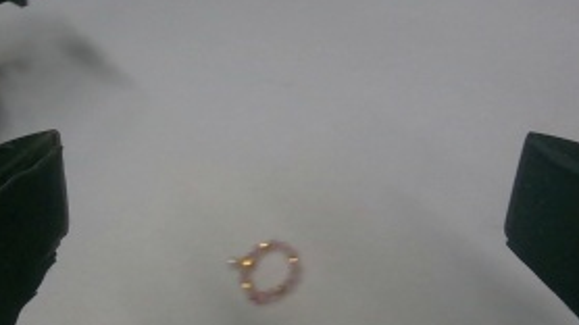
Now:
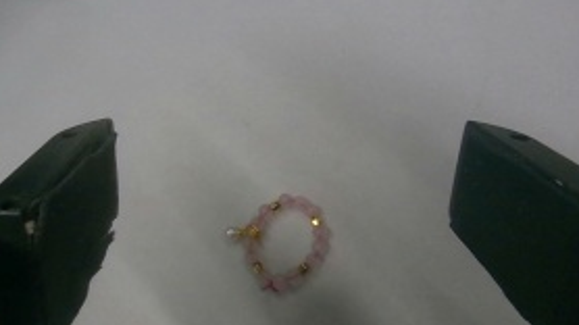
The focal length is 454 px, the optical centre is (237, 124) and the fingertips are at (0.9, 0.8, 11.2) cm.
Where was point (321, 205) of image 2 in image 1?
[300, 249]
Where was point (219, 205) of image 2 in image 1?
[225, 242]
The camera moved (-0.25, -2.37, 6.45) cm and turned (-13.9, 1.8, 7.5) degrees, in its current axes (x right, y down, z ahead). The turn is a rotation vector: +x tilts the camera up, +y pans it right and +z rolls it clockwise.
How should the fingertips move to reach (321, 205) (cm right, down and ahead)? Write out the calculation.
In image 1: (300, 249)
Lens distortion: small
Without the rotation = (300, 249) rotated by (13.9, -1.8, -7.5) degrees = (292, 128)
Disparity in y = 128 − 205 = -77 px
Pixels from centre = 128 − 124 = 4 px
Depth = (focal length × move down − pixels from centre × move ahead) / disparity = (454 × (-2.37) − 4 × 6.45) / (-77) = (-1075.98 − 25.8) / (-77) = -1101.78 / (-77) = 14.3 cm
Right of the camera = (x − centre x) × depth / focal length = (321 − 237) × 14.3 / 454 = 2.6 cm
Down from the camera = (y − centre y) × depth / focal length = (205 − 124) × 14.3 / 454 = 2.6 cm
Offset = (right, down, depth) − fingertips = (2.6, 2.6, 14.3) − (0.9, 0.8, 11.2) = (1.7, 1.8, 3.1) cm
Would closing now pinch that exact spot? no
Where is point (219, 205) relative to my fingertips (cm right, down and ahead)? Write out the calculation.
In image 1: (225, 242)
Lens distortion: small
Without the rotation = (225, 242) rotated by (13.9, -1.8, -7.5) degrees = (219, 131)
Disparity in y = 131 − 205 = -74 px
Pixels from centre = 131 − 124 = 7 px
Depth = (focal length × move down − pixels from centre × move ahead) / disparity = (454 × (-2.37) − 7 × 6.45) / (-74) = (-1075.98 − 45.15) / (-74) = -1121.13 / (-74) = 15.2 cm
Right of the camera = (x − centre x) × depth / focal length = (219 − 237) × 15.2 / 454 = -0.6 cm
Down from the camera = (y − centre y) × depth / focal length = (205 − 124) × 15.2 / 454 = 2.7 cm
Offset = (right, down, depth) − fingertips = (-0.6, 2.7, 15.2) − (0.9, 0.8, 11.2) = (-1.5, 1.9, 4.0) cm
Would closing now pinch that exact spot? no
